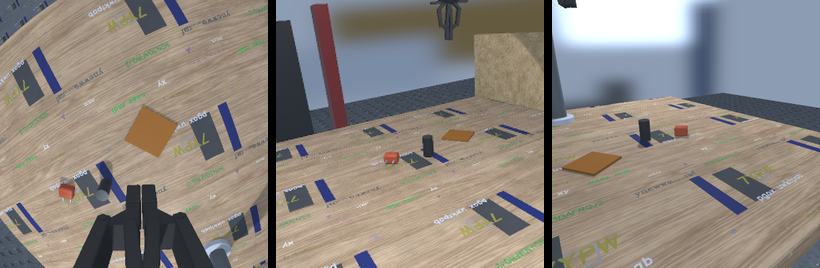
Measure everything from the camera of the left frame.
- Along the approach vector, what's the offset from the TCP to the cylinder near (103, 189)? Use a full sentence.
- Depth-wise, along the approach, the cylinder near (103, 189) lies in front of the fingers by 22.8 cm.
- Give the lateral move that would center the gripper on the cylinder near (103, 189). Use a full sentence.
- The off-center distance of the cylinder near (103, 189) from the gripper centerline is 7.3 cm to the left.
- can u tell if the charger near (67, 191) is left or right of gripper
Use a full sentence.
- To line up with the charger near (67, 191), the gripper must shift left.
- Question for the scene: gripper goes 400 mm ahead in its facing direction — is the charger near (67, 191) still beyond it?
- no
